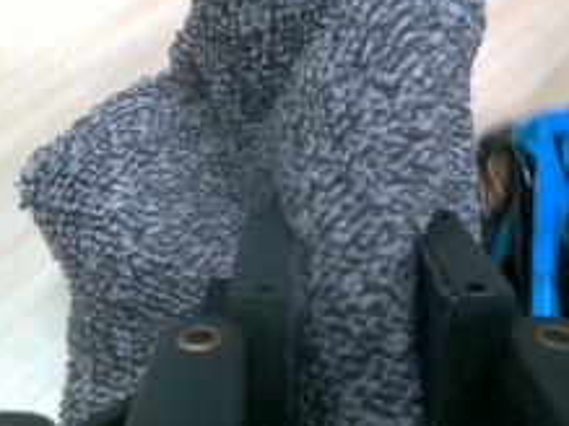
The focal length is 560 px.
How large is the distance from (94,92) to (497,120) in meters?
0.13

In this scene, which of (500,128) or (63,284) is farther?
(500,128)

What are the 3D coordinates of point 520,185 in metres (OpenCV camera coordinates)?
(0.066, -0.008, 0.155)

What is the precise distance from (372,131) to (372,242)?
16 millimetres

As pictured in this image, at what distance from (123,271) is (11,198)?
78mm

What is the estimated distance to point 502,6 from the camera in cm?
20.7

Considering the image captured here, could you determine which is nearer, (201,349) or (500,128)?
(201,349)

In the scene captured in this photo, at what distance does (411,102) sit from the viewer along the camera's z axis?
8.1 cm

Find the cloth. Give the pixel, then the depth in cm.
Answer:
(315, 123), 8.4 cm

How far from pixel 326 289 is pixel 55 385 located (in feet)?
0.30

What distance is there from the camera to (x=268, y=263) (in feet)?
0.25

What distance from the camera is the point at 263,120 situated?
96 mm

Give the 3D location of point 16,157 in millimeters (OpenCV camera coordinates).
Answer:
(-75, -16, 158)

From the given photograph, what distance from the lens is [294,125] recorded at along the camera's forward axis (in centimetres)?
8.7

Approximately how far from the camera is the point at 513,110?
190 mm

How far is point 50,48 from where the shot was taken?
0.17m

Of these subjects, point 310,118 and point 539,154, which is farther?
point 539,154

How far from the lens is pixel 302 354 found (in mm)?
79
